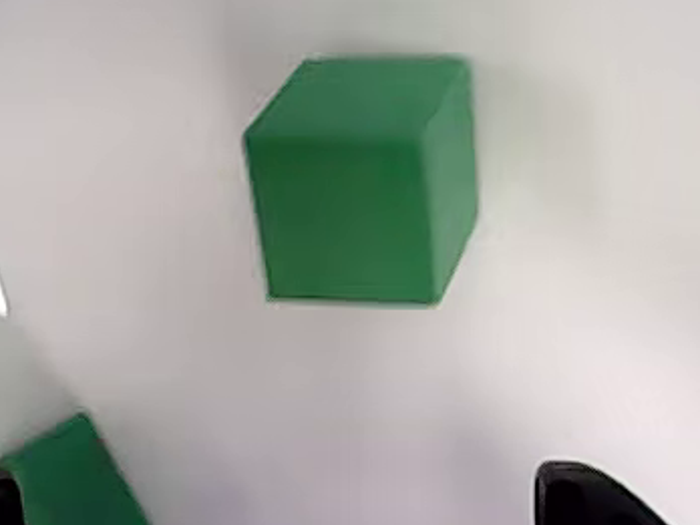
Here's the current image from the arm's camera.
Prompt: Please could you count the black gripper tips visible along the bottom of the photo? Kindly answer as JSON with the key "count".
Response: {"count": 2}

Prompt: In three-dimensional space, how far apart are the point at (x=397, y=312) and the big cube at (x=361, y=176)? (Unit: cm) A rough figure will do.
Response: 3 cm

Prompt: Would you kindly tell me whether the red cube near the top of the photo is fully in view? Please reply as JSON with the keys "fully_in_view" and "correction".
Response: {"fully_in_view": true, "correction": "The cube near the top is green, not red."}

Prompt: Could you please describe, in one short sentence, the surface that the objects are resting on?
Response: They are resting on a plain, pale whitish surface with soft shadows.

